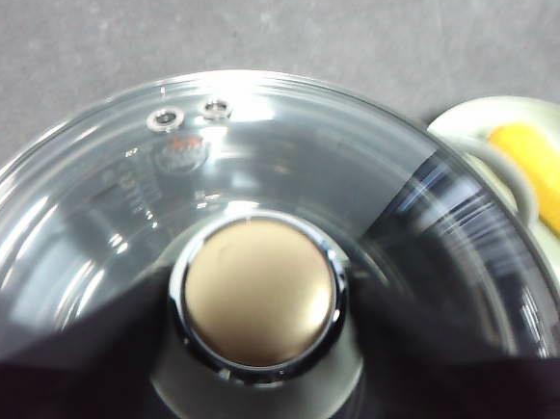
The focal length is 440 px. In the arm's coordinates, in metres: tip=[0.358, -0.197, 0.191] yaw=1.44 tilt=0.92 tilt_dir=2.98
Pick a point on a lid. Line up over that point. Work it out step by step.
Lid: at (85, 212)
Where the gripper would land: (258, 276)
Gap right in the image ≈ -0.080 m
Gap up in the image ≈ 0.053 m
Image right, in the arm's axes = (cos(yaw), sin(yaw)) = (cos(1.44), sin(1.44)) = (0.130, 0.991)
Image up, in the arm's axes = (-sin(yaw), cos(yaw)) = (-0.991, 0.130)
Move = gap right * image right + gap up * image up = -0.080 * (0.130, 0.991) + 0.053 * (-0.991, 0.130) = (-0.063, -0.072) m
New position = tip + move = (0.358, -0.197) + (-0.063, -0.072) = (0.295, -0.269) m
Distance to move = sqrt((-0.063)^2 + (-0.072)^2) = 0.096 m
Lined up before the move (within 0.02 m)? 0.096 >= 0.02, so no
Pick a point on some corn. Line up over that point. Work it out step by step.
Corn: at (520, 142)
Where the gripper would land: (258, 276)
Gap right in the image ≈ 0.206 m
Gap up in the image ≈ 0.161 m
Image right, in the arm's axes = (cos(yaw), sin(yaw)) = (cos(1.44), sin(1.44)) = (0.130, 0.991)
Image up, in the arm's axes = (-sin(yaw), cos(yaw)) = (-0.991, 0.130)
Move = gap right * image right + gap up * image up = 0.206 * (0.130, 0.991) + 0.161 * (-0.991, 0.130) = (-0.133, 0.225) m
New position = tip + move = (0.358, -0.197) + (-0.133, 0.225) = (0.225, 0.028) m
Distance to move = sqrt((-0.133)^2 + 0.225^2) = 0.261 m
Lined up before the move (within 0.02 m)? 0.261 >= 0.02, so no
